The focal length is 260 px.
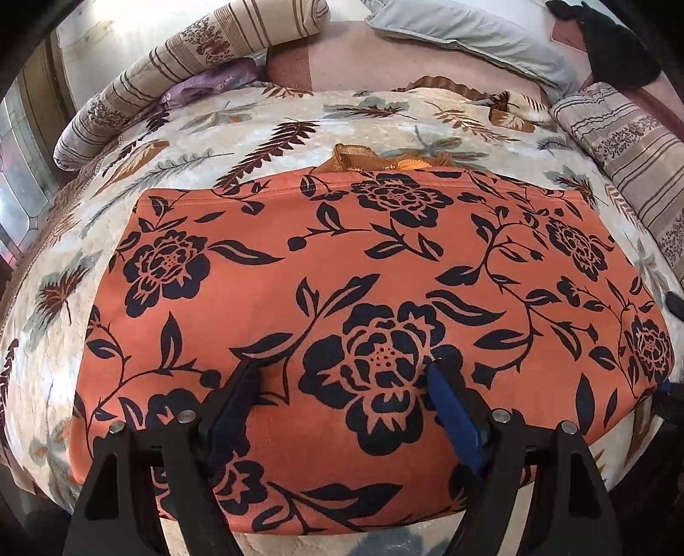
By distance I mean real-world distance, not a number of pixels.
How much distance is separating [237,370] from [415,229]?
0.14m

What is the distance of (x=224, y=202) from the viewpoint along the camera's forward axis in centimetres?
19.8

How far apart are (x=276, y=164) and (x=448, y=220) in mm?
201

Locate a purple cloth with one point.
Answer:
(205, 84)

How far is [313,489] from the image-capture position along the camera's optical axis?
82mm

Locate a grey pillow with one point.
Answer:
(462, 34)

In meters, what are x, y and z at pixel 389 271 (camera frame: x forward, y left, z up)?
(0.146, -0.027, 0.012)

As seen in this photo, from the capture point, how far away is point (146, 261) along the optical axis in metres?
0.15

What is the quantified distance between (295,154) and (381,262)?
0.21 metres

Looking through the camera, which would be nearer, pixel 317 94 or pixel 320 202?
pixel 320 202

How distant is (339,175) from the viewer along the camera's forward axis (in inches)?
8.37

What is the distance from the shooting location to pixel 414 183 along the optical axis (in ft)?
0.67

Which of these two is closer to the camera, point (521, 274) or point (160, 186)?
point (521, 274)

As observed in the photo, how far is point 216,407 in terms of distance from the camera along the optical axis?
7.7 centimetres

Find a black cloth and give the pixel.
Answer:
(616, 46)

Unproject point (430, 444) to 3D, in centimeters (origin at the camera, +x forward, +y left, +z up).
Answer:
(9.1, -3.7, -6.2)

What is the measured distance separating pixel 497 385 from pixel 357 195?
16.0cm

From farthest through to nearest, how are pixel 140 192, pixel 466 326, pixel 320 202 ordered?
1. pixel 140 192
2. pixel 320 202
3. pixel 466 326

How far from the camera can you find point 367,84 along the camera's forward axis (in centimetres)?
44.8

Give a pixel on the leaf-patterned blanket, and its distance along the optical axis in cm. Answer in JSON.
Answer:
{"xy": [256, 128], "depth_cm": 32.6}

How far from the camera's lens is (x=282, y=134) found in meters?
0.31
